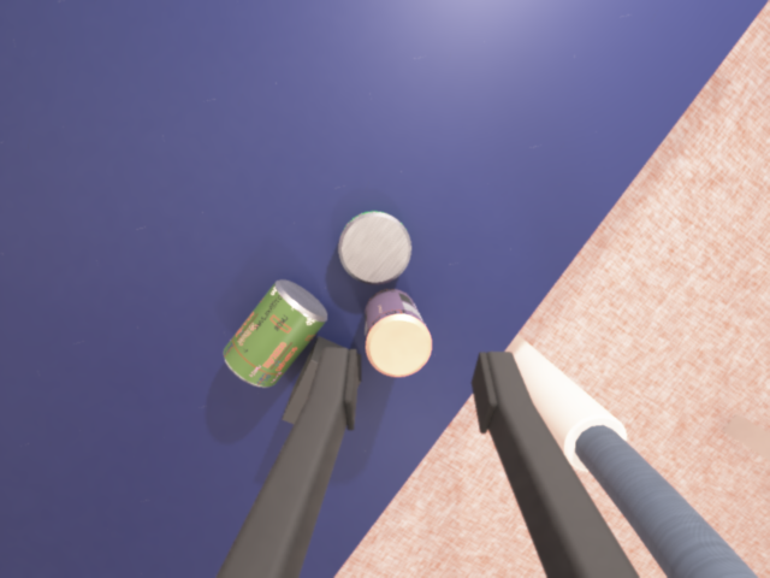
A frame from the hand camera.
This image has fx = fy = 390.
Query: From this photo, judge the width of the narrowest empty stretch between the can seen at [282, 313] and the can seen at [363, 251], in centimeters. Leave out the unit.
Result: 5
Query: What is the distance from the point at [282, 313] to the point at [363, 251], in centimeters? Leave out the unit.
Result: 12
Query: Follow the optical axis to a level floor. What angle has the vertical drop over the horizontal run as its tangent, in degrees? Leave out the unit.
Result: 77
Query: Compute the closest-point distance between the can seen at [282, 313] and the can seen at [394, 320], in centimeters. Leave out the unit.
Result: 4
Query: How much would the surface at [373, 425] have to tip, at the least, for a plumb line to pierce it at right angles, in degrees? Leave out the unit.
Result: 0
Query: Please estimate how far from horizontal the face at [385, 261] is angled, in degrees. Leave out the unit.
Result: 0
